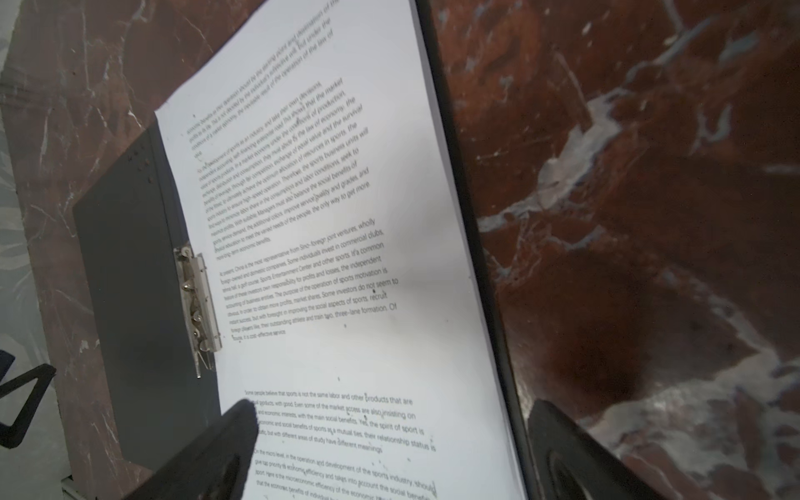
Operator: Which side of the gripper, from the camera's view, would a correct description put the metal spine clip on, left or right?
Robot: left
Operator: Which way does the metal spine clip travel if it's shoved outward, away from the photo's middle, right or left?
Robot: left
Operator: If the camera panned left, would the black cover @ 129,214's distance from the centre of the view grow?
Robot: no
